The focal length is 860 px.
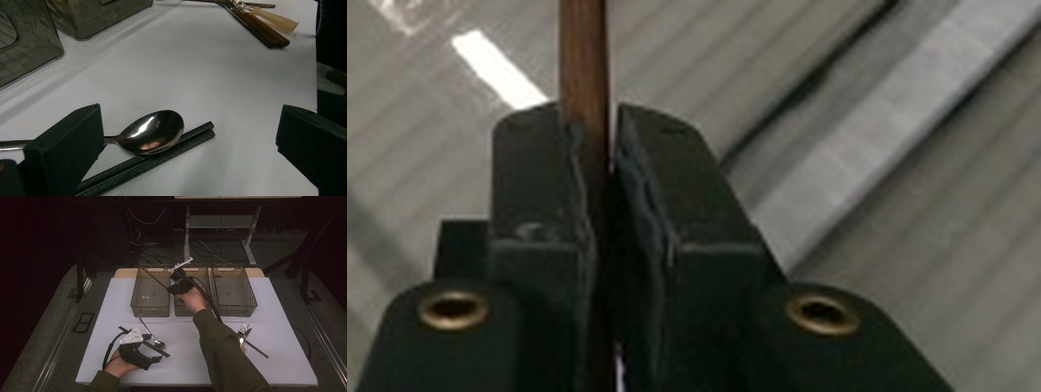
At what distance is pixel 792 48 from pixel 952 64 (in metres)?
0.045

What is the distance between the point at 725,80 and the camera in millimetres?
249

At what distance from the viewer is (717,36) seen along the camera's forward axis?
0.835ft

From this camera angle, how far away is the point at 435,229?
224 mm

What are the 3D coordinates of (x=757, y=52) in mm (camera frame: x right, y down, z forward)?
(17, -41, 253)

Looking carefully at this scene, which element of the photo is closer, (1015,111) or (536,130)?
(536,130)

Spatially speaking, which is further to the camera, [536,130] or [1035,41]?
[1035,41]

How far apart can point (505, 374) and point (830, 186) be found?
0.188 meters

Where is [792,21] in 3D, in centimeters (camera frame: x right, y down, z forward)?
(2.8, -5.1, 25.8)

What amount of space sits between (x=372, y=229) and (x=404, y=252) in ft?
0.038

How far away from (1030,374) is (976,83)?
79mm

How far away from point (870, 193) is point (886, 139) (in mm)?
18

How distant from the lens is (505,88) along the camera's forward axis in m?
0.242

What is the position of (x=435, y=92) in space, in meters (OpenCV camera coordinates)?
(-0.075, -0.030, 0.239)

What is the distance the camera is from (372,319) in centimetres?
21.4

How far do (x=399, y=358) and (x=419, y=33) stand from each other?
0.670 ft

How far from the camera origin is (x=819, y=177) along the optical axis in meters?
0.243

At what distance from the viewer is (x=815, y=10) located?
0.261m

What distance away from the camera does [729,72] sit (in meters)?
0.250

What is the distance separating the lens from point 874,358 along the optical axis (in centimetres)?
6.8
